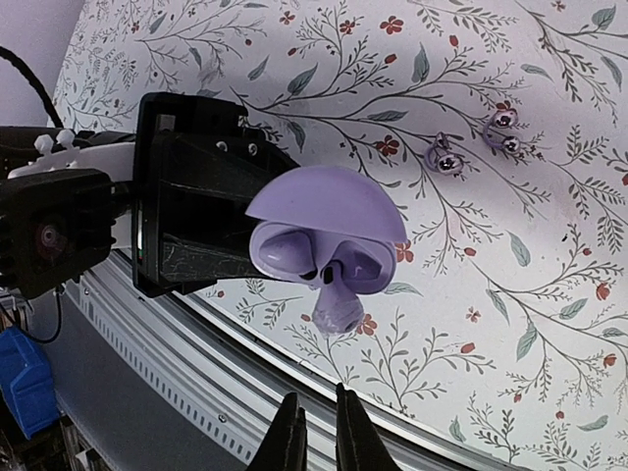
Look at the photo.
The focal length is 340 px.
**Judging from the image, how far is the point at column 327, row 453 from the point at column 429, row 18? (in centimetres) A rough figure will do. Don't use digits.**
twenty-six centimetres

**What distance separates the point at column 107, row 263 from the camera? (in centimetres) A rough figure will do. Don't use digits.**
thirty-eight centimetres

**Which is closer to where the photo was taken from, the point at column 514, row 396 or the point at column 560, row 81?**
the point at column 560, row 81

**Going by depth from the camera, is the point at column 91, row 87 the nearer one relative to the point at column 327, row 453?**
nope

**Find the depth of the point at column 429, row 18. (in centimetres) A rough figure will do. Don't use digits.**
twenty centimetres

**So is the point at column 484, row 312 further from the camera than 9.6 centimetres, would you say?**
yep

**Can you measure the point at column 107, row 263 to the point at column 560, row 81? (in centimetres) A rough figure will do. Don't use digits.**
fifty-one centimetres

